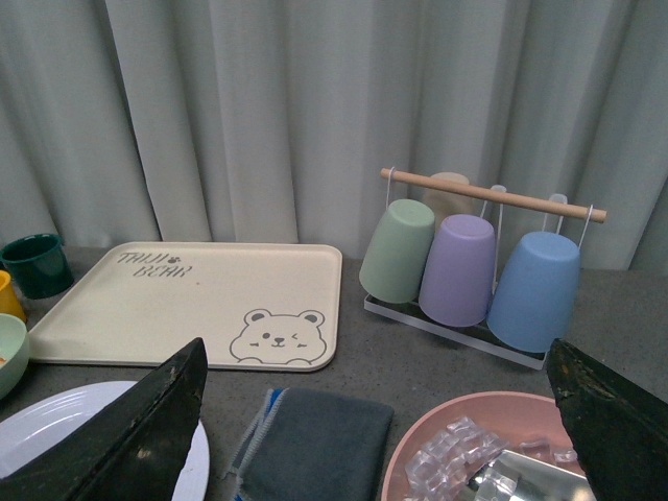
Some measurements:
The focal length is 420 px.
Q: closer to camera: the plate or pixel (243, 180)?
A: The plate
Q: Give a pixel on the cup rack, and its distance along the optical axis in centimetres.
A: (493, 194), 48.6cm
Q: What's the distance from my viewpoint to pixel (591, 343), in centimetres?
A: Around 51.2cm
Q: Is pixel (221, 463) nearer the camera than pixel (237, 103), or is it the reverse?
A: Pixel (221, 463)
Q: Where in the image do you see a pink bowl, and how far from the camera (in centimetres)?
A: (428, 428), 30.3cm
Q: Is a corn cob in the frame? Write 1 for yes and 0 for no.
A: 0
